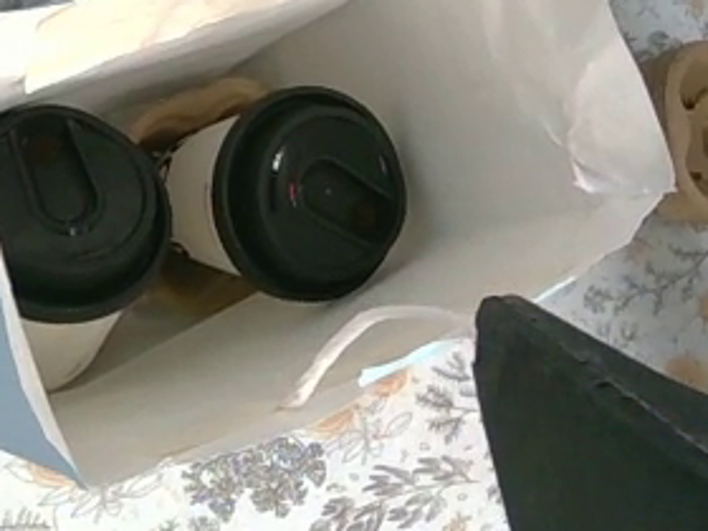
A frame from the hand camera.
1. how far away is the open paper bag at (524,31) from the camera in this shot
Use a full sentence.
The distance between the lens and the open paper bag at (524,31) is 39.2 cm.
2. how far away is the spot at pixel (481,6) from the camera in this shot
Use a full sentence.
The distance between the lens and the spot at pixel (481,6) is 40.4 cm.
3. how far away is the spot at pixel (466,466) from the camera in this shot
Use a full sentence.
The distance between the lens and the spot at pixel (466,466) is 64.9 cm.
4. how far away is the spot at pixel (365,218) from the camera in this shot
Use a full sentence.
The distance between the lens and the spot at pixel (365,218) is 45.7 cm.
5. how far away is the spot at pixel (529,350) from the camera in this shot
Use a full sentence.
The distance between the lens and the spot at pixel (529,350) is 13.3 cm.
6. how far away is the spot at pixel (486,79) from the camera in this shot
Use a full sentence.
The distance between the lens and the spot at pixel (486,79) is 41.7 cm.
